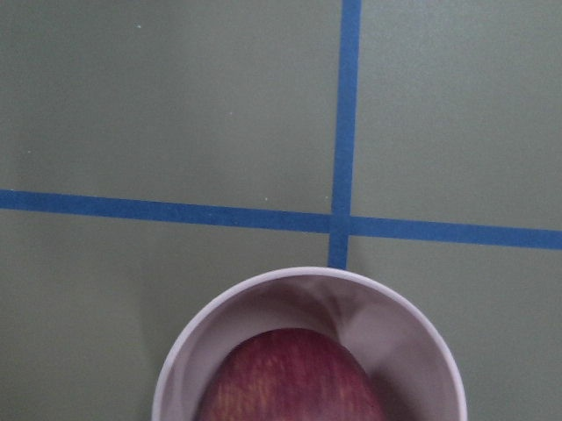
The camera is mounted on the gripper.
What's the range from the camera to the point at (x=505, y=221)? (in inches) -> 8.4 inches
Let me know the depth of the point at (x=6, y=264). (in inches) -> 8.3 inches
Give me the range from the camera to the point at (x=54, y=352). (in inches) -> 8.3 inches
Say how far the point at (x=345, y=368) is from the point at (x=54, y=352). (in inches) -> 5.9 inches
